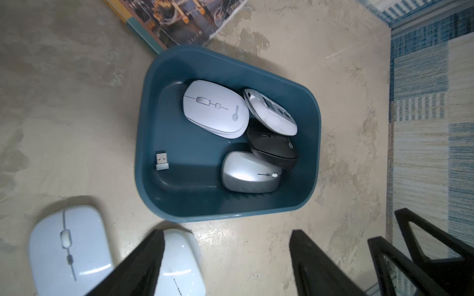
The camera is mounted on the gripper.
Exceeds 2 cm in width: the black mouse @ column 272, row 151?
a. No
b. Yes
b. Yes
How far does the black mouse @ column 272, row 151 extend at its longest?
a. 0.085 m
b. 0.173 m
a. 0.085 m
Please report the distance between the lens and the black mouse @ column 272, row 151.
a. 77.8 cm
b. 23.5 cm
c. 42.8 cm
b. 23.5 cm
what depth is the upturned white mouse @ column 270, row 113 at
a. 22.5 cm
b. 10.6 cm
a. 22.5 cm
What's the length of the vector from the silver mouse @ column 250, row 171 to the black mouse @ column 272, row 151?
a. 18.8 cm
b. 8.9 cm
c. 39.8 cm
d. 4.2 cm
d. 4.2 cm
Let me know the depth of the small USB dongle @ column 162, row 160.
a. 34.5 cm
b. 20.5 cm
b. 20.5 cm
